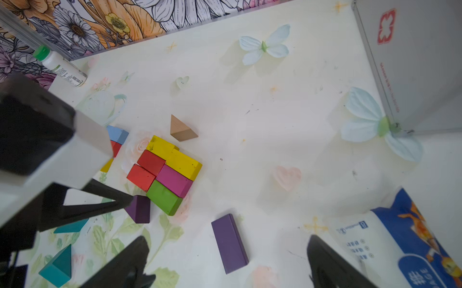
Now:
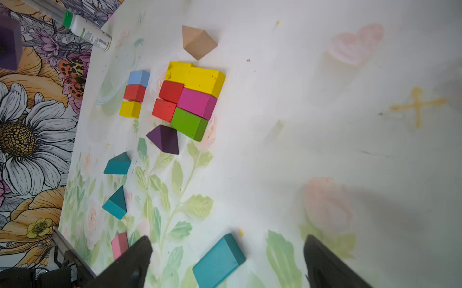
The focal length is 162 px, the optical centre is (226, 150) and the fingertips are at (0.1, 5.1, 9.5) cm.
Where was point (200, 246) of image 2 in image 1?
out of view
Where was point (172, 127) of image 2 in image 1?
[147, 197]
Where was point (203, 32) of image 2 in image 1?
[189, 129]
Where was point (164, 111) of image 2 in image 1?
[141, 179]
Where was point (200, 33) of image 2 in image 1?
[186, 128]
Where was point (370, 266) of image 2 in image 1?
out of view
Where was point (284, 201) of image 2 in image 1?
[238, 282]
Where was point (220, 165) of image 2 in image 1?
[190, 241]
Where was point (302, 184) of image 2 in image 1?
[252, 270]
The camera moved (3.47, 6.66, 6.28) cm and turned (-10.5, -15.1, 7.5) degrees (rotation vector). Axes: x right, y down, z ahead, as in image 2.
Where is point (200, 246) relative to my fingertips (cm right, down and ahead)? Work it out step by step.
Same point in image 1: out of view, so can't triangulate
Depth ≈ 20.6 cm
Right of the camera ≈ -3.3 cm
Down from the camera ≈ 11.5 cm
Offset = (right, down, depth) − fingertips = (-3.3, 11.5, 20.6) − (0.1, 5.1, 9.5) = (-3.4, 6.4, 11.1) cm
Is that point where the fingertips would close? no
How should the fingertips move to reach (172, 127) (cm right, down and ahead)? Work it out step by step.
Same point in image 1: (147, 197)
Lens distortion: small, but non-square pixels can throw off triangulation
Depth ≈ 26.1 cm
Right of the camera ≈ -8.7 cm
Down from the camera ≈ -3.4 cm
Offset = (right, down, depth) − fingertips = (-8.7, -3.4, 26.1) − (0.1, 5.1, 9.5) = (-8.8, -8.5, 16.6) cm
Is that point where the fingertips would close? no
